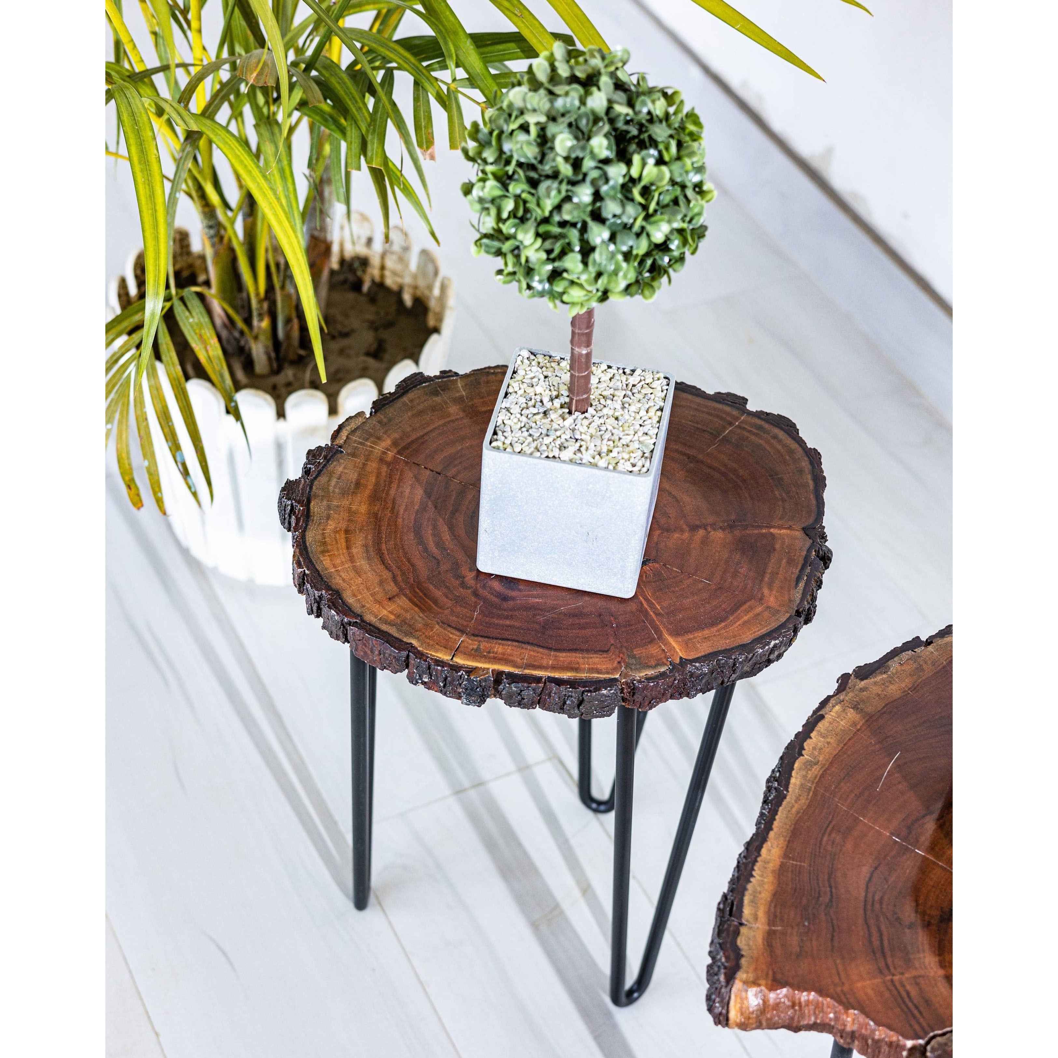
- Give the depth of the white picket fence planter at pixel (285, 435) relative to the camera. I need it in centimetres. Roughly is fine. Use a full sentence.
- The white picket fence planter at pixel (285, 435) has a depth from the camera of 189 cm.
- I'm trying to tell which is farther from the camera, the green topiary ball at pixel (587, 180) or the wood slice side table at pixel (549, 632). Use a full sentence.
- From the camera's viewpoint, the farther of the green topiary ball at pixel (587, 180) and the wood slice side table at pixel (549, 632) is the wood slice side table.
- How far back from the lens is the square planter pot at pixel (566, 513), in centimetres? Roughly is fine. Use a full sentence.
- The distance from the camera to the square planter pot at pixel (566, 513) is 135 cm.
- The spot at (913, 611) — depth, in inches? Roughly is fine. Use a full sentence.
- The distance from the camera to the spot at (913, 611) is 84 in.
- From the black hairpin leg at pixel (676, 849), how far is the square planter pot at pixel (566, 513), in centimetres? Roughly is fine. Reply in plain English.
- Straight-line distance, the black hairpin leg at pixel (676, 849) to the square planter pot at pixel (566, 513): 38 cm.
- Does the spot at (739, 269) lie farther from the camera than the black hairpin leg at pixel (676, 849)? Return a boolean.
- True
